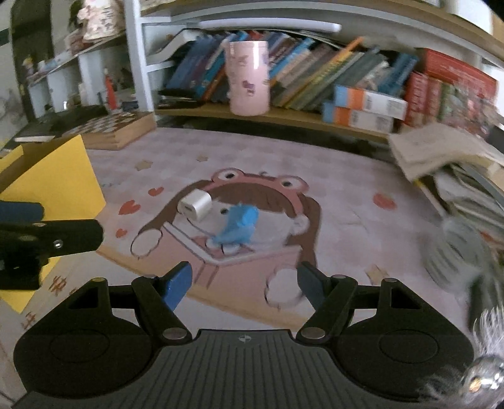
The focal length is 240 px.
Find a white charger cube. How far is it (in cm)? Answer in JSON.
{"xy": [196, 204], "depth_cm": 27.0}
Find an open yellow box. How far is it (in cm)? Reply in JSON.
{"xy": [63, 176], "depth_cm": 22.9}
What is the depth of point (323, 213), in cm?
28.6
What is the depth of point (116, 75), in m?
0.79
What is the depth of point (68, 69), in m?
0.82
